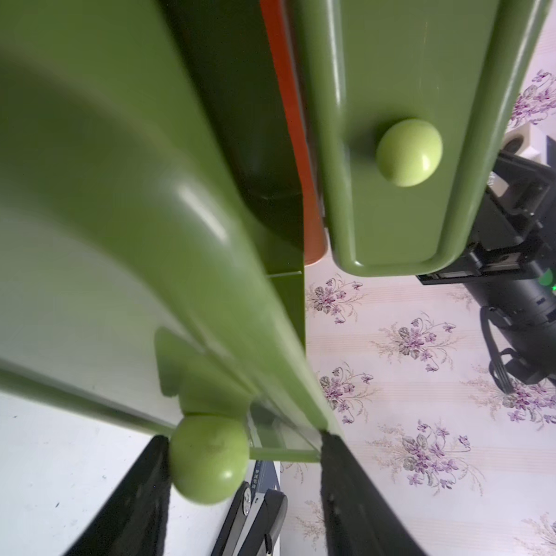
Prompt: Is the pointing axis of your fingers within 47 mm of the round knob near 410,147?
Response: No

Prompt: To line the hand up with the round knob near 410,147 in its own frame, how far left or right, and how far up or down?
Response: Right: 5.3 cm; up: 7.6 cm

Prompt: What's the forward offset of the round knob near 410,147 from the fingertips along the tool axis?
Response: 5.0 cm

